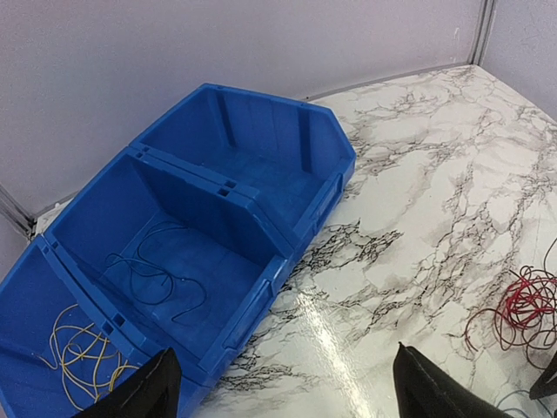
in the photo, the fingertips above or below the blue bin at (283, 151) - Below.
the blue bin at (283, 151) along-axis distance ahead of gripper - 343 mm.
